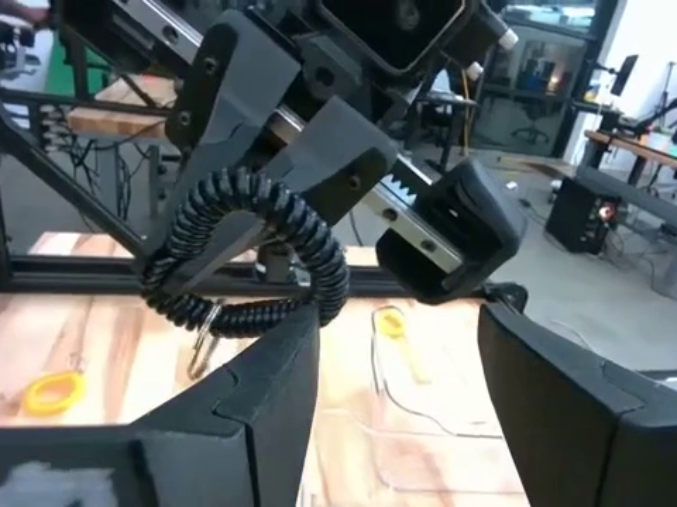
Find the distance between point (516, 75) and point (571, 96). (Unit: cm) 64.2 cm
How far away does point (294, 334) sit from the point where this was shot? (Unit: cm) 8.9 cm
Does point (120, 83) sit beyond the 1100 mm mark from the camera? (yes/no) Yes
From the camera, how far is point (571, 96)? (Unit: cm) 472.1 cm
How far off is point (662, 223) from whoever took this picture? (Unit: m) 3.579 m
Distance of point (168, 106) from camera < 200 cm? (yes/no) Yes
